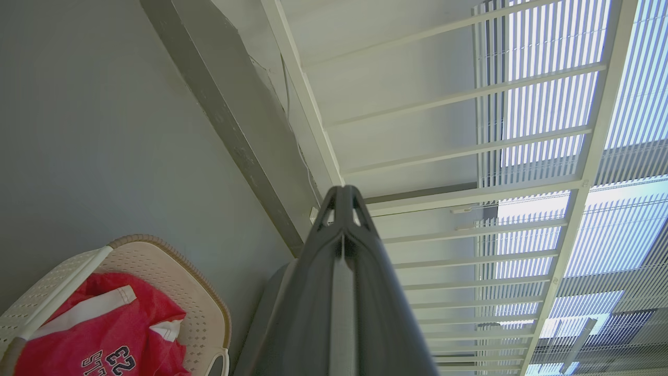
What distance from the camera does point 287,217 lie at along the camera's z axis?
2.860ft

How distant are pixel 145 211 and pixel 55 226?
0.467 feet

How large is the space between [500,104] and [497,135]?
0.101m

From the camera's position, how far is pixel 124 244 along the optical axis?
31.4 cm

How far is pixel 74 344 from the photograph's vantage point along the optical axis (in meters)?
0.282

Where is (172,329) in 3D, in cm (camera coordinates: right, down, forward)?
(-25.6, 23.9, 39.5)

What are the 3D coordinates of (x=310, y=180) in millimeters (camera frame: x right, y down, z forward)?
(-97, 3, 1092)

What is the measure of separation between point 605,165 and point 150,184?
141.4cm

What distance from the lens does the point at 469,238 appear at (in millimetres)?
1080

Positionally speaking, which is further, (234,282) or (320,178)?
(320,178)

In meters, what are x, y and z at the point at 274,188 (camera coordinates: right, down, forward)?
(-0.185, 0.027, 0.803)

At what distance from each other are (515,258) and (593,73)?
74.3cm

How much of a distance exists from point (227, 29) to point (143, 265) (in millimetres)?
648

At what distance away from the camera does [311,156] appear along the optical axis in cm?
106.7

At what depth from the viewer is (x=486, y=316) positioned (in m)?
1.300

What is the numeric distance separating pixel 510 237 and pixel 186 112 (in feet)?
4.010

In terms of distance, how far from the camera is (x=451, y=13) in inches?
29.33

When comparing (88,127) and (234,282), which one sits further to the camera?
(234,282)

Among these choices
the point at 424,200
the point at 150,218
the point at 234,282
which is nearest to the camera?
the point at 150,218

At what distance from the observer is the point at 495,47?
724mm

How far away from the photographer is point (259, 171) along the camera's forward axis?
764mm

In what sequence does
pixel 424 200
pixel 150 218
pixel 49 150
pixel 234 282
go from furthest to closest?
pixel 424 200
pixel 234 282
pixel 150 218
pixel 49 150

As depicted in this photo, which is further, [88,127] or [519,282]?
[519,282]
